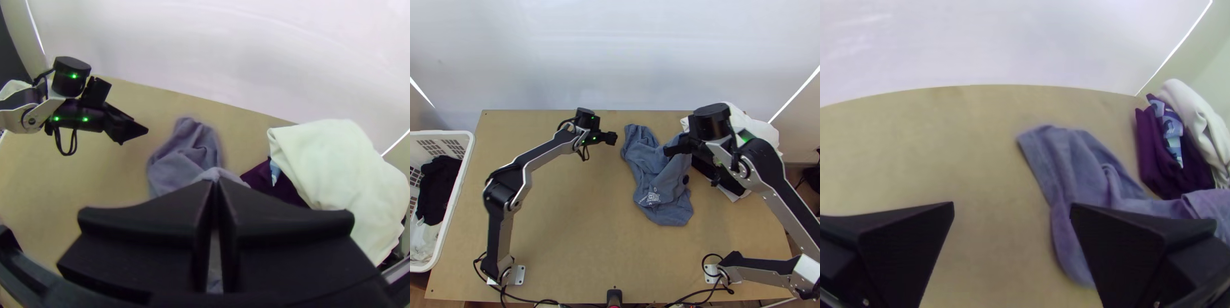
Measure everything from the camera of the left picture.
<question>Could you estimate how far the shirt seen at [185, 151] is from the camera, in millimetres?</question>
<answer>Approx. 431 mm.</answer>
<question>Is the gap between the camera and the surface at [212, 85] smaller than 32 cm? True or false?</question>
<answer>False.</answer>
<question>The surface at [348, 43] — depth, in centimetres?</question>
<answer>Approx. 34.8 cm.</answer>
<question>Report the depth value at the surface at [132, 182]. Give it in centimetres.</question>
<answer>Approx. 41.2 cm.</answer>
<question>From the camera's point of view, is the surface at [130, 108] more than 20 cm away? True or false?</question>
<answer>True.</answer>
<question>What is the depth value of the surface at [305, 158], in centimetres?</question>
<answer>Approx. 28.2 cm.</answer>
